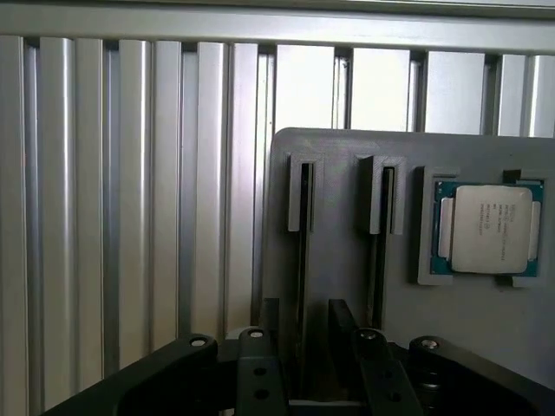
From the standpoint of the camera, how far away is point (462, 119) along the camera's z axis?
0.18 m

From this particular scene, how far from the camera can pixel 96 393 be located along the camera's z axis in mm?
76

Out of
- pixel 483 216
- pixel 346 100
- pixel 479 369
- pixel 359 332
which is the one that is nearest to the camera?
pixel 479 369

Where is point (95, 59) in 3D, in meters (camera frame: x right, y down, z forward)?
(-0.096, -0.081, 0.178)

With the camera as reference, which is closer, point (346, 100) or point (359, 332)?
point (359, 332)

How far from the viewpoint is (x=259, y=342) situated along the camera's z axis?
10.3 centimetres

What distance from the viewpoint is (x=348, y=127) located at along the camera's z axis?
0.18 metres

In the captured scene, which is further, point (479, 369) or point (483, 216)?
point (483, 216)

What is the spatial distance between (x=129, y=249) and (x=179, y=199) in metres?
0.04

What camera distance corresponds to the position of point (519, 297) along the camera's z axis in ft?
0.58

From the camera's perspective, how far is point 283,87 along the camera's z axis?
18.0 centimetres

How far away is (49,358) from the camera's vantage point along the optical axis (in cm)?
18.4

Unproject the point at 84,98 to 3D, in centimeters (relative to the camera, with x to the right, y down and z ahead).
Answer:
(-10.2, -6.0, 17.9)

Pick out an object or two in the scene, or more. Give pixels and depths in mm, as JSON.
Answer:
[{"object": "holder", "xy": [346, 156], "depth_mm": 174}, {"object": "ram", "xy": [302, 243], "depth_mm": 171}]

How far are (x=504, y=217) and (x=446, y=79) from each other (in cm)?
7.8

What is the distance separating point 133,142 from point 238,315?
10.9cm

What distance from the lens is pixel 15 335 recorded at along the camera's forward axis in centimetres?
18.4

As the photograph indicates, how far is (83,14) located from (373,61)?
0.15m
